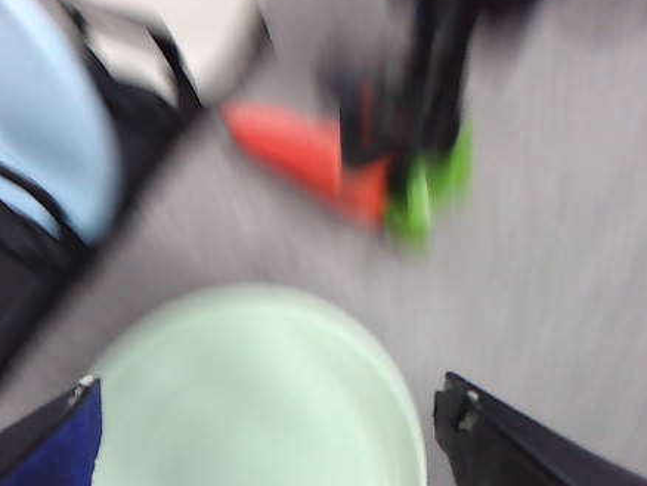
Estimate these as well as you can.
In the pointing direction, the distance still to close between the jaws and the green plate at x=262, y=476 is 18 cm.
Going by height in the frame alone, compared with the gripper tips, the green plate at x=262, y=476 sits lower.
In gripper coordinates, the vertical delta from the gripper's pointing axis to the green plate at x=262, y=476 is 16 cm down.
